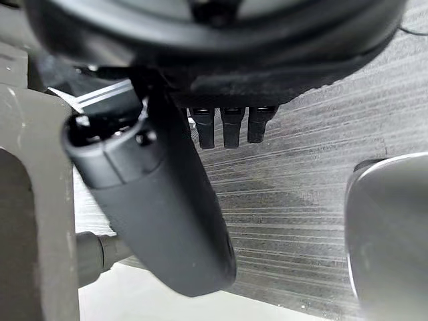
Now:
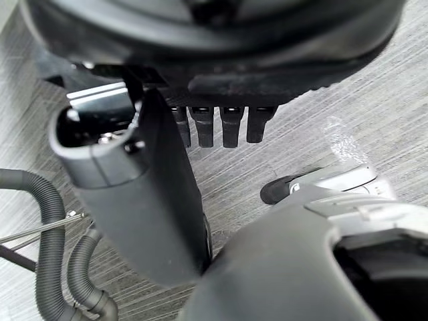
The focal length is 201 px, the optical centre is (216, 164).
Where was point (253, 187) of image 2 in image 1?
[348, 159]
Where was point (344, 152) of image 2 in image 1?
out of view
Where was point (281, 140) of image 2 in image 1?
[412, 113]
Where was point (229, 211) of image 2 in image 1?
[304, 176]
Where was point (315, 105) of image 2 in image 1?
out of view
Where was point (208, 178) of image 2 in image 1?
[293, 134]
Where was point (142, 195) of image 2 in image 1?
moved
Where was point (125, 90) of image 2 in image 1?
moved
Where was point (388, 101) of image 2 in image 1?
out of view
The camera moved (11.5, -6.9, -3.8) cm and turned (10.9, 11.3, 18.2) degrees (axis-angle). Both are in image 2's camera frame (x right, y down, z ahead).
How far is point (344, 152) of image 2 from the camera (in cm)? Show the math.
Match in image 1: out of view, so can't triangulate
Depth ≈ 52.1 cm
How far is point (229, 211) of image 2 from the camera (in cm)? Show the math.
Match in image 1: (304, 176)
Lens distortion: small
Without the rotation = (304, 176) rotated by (-10.9, -11.3, -18.2) degrees = (267, 192)
Parallax in x = 267 - 229 = 38 px
Pixels from centre = 267 - 216 = 51 px
Depth = (focal length × move right - pixels from centre × move ahead) / parallax = (201 × 11.5 - 51 × (-3.8)) / 38 = (2311.5 - (-193.8)) / 38 = 2505.3 / 38 = 65.9 cm
